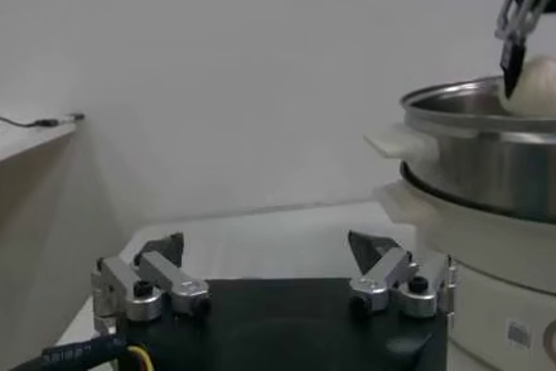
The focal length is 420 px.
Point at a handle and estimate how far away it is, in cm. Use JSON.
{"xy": [400, 143], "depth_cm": 35.2}
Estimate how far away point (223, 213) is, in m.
0.774
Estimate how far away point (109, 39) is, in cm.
71.8
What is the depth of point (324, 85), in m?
0.717
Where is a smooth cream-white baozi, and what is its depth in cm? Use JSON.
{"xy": [549, 94], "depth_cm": 41.6}
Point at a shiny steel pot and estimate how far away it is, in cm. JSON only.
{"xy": [549, 169], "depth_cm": 26.7}
